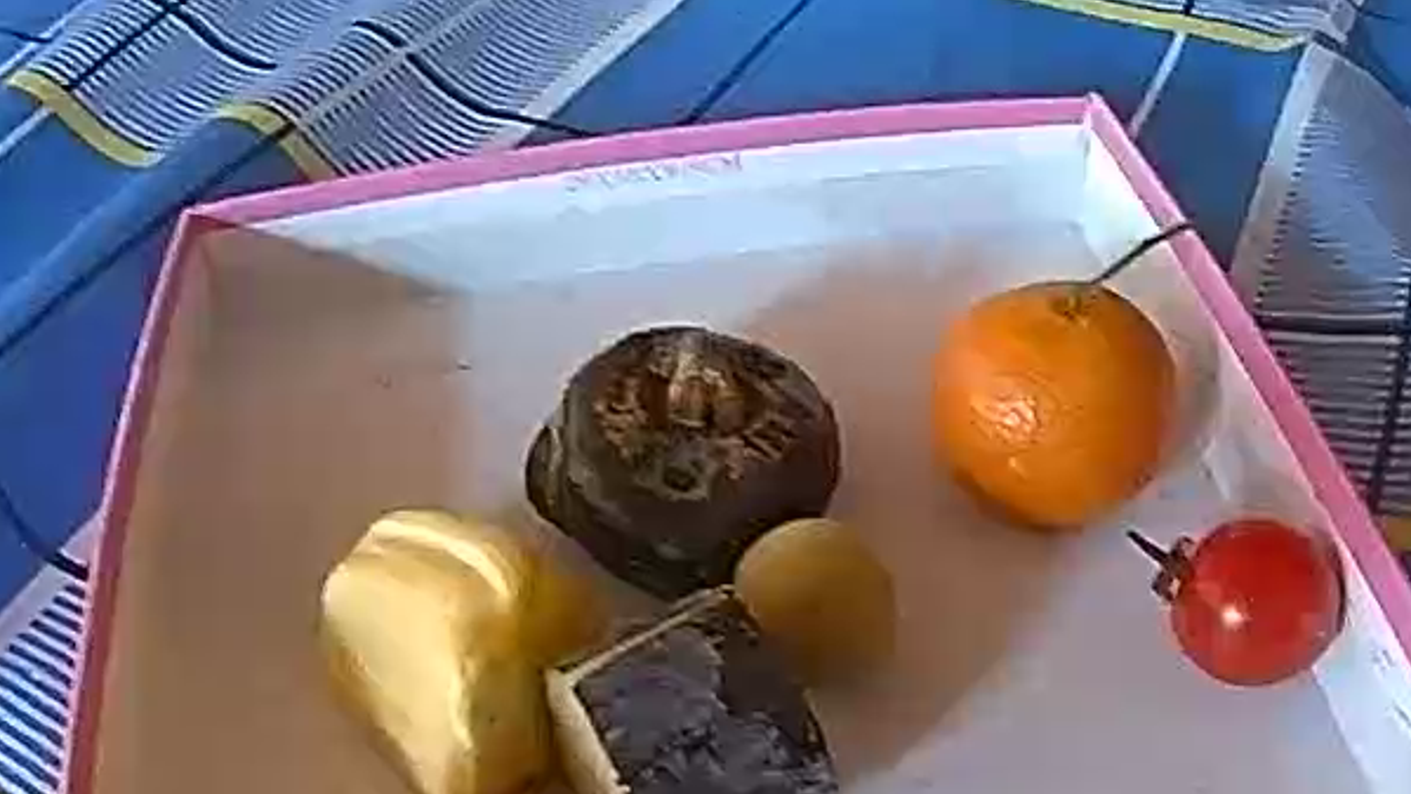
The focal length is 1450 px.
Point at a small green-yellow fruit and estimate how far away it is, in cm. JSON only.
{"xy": [813, 597], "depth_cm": 21.0}
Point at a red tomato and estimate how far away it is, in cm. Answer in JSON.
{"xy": [1254, 601], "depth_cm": 21.1}
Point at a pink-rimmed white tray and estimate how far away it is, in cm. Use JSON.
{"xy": [1398, 745], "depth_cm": 20.2}
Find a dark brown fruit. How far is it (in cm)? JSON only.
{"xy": [689, 451], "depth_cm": 22.3}
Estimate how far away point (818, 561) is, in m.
0.212
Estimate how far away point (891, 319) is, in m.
0.277
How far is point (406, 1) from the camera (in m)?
0.348
